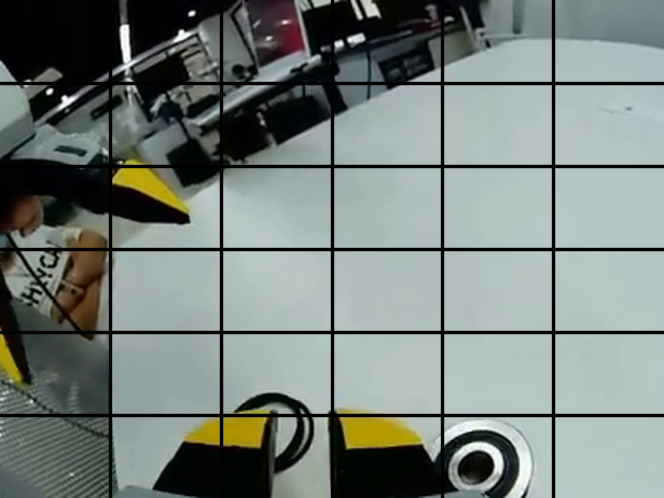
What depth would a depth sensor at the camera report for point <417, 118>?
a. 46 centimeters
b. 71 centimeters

a.

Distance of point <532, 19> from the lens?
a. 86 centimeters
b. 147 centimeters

b.

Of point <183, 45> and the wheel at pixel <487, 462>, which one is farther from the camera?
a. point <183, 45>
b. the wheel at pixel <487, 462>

a.

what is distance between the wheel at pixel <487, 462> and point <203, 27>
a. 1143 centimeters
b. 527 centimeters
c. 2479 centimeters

b.

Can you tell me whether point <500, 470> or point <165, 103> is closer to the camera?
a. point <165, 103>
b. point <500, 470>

b.

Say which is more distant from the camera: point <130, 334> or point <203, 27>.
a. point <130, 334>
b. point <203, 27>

b.

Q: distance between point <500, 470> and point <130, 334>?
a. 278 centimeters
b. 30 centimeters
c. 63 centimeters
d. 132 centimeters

b.

